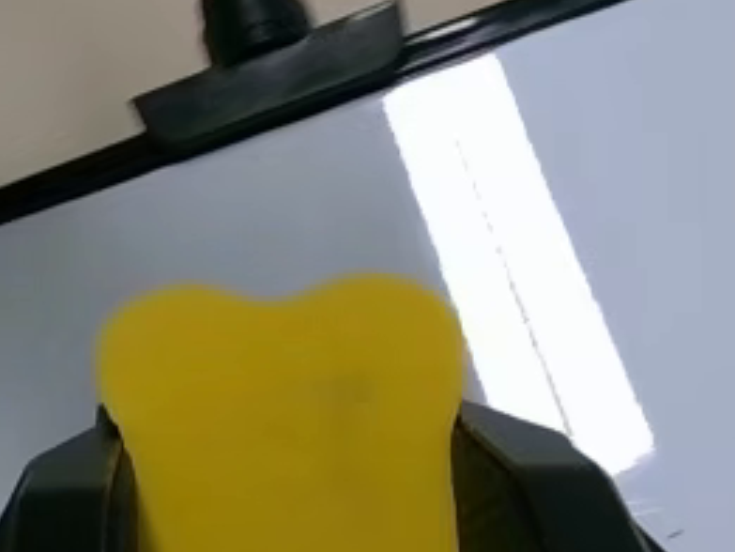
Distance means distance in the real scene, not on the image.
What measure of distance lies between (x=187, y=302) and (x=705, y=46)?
0.068 m

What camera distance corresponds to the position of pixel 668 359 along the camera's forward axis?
12.0cm

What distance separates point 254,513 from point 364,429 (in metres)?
0.012

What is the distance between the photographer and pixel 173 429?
9.3cm

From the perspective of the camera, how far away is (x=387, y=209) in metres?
0.127

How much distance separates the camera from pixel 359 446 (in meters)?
0.095

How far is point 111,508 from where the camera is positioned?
80 millimetres

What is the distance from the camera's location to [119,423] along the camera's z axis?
0.303ft

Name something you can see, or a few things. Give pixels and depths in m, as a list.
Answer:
- small yellow eraser [288,530]: 0.091 m

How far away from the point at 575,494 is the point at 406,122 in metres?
0.060

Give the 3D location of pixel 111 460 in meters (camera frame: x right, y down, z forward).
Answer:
(-0.021, 0.015, 0.087)

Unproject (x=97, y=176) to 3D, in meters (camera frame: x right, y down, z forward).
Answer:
(-0.032, -0.012, 0.131)

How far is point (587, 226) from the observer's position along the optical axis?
0.125 m

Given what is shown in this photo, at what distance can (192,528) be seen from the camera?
90 millimetres
